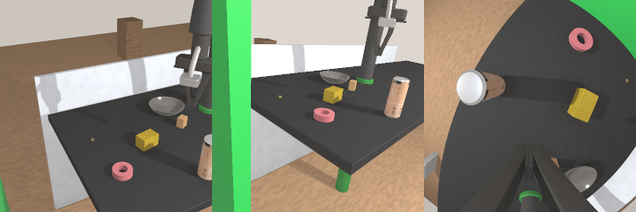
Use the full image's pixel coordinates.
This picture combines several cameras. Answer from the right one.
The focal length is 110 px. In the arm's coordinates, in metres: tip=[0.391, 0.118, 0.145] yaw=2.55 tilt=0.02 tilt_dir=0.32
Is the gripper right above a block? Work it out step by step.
Block: pixel (582, 104)
Where the gripper would land: (530, 108)
Gap right in the image ≈ 0.119 m
Gap up in the image ≈ 0.018 m
Image right, in the arm's axes = (cos(yaw), sin(yaw)) = (cos(2.55), sin(2.55)) = (-0.830, 0.558)
Image up, in the arm's axes = (-sin(yaw), cos(yaw)) = (-0.558, -0.830)
Move = gap right × image right + gap up × image up = 0.119 × (-0.830, 0.558) + 0.018 × (-0.558, -0.830) = (-0.109, 0.051) m
Target = tip + move = (0.391, 0.118) + (-0.109, 0.051) = (0.282, 0.169) m
Distance to move = √((-0.109)² + 0.051²) = 0.120 m
Lined up (within 0.02 m)? 0.120 ≥ 0.02, so no
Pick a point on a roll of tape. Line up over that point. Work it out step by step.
Roll of tape: pixel (585, 36)
Where the gripper would land: (530, 108)
Gap right in the image ≈ 0.150 m
Gap up in the image ≈ 0.193 m
Image right, in the arm's axes = (cos(yaw), sin(yaw)) = (cos(2.55), sin(2.55)) = (-0.830, 0.558)
Image up, in the arm's axes = (-sin(yaw), cos(yaw)) = (-0.558, -0.830)
Move = gap right × image right + gap up × image up = 0.150 × (-0.830, 0.558) + 0.193 × (-0.558, -0.830) = (-0.232, -0.076) m
Target = tip + move = (0.391, 0.118) + (-0.232, -0.076) = (0.159, 0.042) m
Distance to move = √((-0.232)² + (-0.076)²) = 0.244 m
Lined up before moving (within 0.02 m)? 0.244 ≥ 0.02, so no
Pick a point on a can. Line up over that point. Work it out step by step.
Can: pixel (478, 86)
Where the gripper would land: (530, 108)
Gap right in the image ≈ -0.070 m
Gap up in the image ≈ 0.060 m
Image right, in the arm's axes = (cos(yaw), sin(yaw)) = (cos(2.55), sin(2.55)) = (-0.830, 0.558)
Image up, in the arm's axes = (-sin(yaw), cos(yaw)) = (-0.558, -0.830)
Move = gap right × image right + gap up × image up = -0.070 × (-0.830, 0.558) + 0.060 × (-0.558, -0.830) = (0.025, -0.089) m
Target = tip + move = (0.391, 0.118) + (0.025, -0.089) = (0.416, 0.029) m
Distance to move = √(0.025² + (-0.089)²) = 0.092 m
Lined up before moving (within 0.02 m)? 0.092 ≥ 0.02, so no
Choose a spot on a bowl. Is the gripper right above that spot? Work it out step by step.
Bowl: pixel (582, 177)
Where the gripper would land: (530, 108)
Gap right in the image ≈ 0.191 m
Gap up in the image ≈ -0.257 m
Image right, in the arm's axes = (cos(yaw), sin(yaw)) = (cos(2.55), sin(2.55)) = (-0.830, 0.558)
Image up, in the arm's axes = (-sin(yaw), cos(yaw)) = (-0.558, -0.830)
Move = gap right × image right + gap up × image up = 0.191 × (-0.830, 0.558) + (-0.257) × (-0.558, -0.830) = (-0.015, 0.320) m
Target = tip + move = (0.391, 0.118) + (-0.015, 0.320) = (0.376, 0.438) m
Distance to move = √((-0.015)² + 0.320²) = 0.320 m
Lined up (within 0.02 m)? 0.320 ≥ 0.02, so no
